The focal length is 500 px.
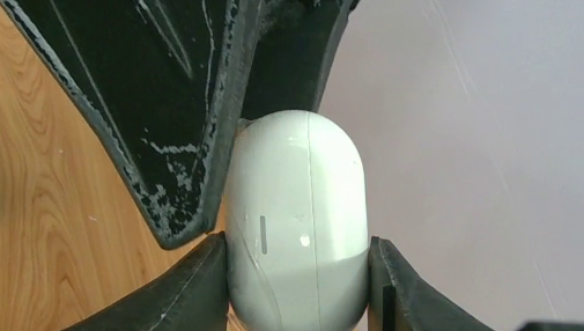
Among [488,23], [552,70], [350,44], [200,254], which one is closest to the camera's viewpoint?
[200,254]

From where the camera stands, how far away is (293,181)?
0.128 m

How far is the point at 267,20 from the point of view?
0.169m

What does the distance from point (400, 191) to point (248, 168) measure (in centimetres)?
45.5

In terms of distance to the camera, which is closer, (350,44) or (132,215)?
(132,215)

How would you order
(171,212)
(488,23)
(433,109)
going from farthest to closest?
(433,109), (488,23), (171,212)

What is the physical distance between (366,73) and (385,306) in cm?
51.8

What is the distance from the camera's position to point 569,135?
0.448 metres

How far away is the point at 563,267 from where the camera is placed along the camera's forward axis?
45.4 centimetres

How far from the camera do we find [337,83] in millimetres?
616

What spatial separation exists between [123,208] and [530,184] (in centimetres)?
38.6

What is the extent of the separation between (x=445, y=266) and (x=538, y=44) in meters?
0.243

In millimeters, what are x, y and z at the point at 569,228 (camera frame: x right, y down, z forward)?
(260, 59, 449)

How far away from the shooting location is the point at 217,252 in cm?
13.1

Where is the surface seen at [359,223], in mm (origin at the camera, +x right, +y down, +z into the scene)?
(18, 15, 130)

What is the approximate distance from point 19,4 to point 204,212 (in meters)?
0.057

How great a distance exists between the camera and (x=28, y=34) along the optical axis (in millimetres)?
105

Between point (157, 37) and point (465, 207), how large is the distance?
0.468 meters

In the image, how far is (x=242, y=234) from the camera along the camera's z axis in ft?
0.427

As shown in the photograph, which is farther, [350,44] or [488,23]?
[350,44]

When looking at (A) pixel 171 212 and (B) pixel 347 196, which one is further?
(B) pixel 347 196

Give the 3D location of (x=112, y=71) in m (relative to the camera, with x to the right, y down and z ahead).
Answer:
(-0.037, -0.019, 0.105)

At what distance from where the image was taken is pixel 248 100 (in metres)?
0.170
